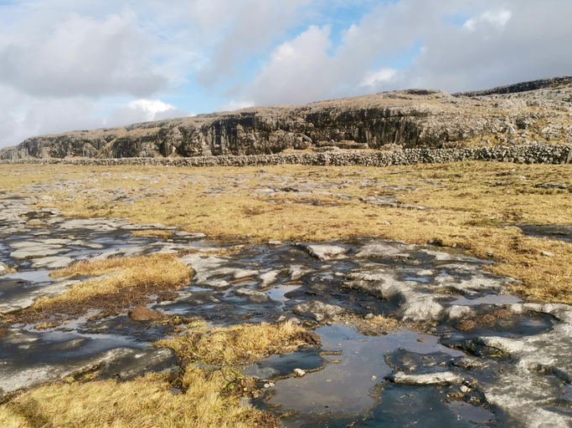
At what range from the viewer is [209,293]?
41.4 feet

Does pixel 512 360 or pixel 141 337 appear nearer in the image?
pixel 512 360

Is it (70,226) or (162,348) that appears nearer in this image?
(162,348)

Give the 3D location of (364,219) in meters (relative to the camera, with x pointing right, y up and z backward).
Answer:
(4.92, -0.33, -23.74)

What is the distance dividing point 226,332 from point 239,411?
300 centimetres

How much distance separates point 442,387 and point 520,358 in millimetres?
2012

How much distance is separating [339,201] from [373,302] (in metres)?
20.3

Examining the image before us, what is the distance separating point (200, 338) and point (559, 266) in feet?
40.3

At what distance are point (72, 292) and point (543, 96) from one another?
267 feet

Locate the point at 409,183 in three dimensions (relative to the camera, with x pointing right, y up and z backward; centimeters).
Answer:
(1242, 309, -3834)

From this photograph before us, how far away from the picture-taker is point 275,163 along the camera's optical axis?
61.6 meters

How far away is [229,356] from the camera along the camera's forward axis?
8268 mm

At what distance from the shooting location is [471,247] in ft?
54.3

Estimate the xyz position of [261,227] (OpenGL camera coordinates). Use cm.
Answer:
(-144, -81, -2262)

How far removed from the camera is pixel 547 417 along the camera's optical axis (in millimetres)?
5941

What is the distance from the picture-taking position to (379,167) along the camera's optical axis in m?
51.1

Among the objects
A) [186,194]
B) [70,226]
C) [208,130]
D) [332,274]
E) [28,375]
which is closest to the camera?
[28,375]

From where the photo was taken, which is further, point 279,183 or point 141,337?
point 279,183

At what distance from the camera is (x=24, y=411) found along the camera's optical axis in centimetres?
623

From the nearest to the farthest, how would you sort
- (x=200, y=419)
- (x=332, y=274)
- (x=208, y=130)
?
(x=200, y=419) < (x=332, y=274) < (x=208, y=130)

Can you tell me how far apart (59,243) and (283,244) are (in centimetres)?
1173

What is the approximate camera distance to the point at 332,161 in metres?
57.0

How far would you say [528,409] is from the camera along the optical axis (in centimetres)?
619
